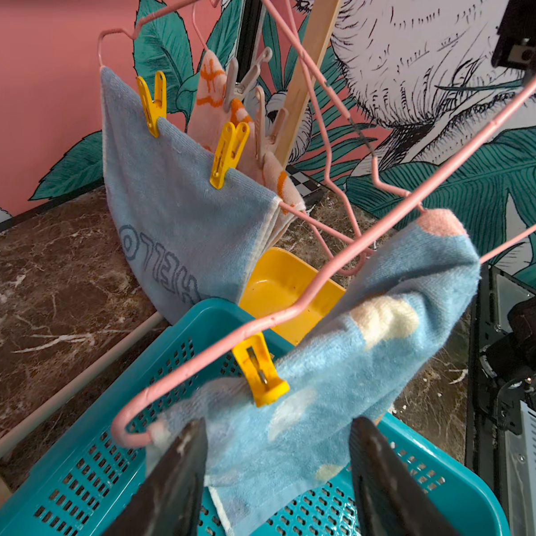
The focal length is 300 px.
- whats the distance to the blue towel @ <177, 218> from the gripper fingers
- Around 10.9 inches.
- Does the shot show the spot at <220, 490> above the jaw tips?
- No.
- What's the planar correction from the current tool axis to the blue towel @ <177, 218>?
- Left by 4.2 inches; down by 0.9 inches.
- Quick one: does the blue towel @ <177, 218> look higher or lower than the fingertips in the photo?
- Higher.
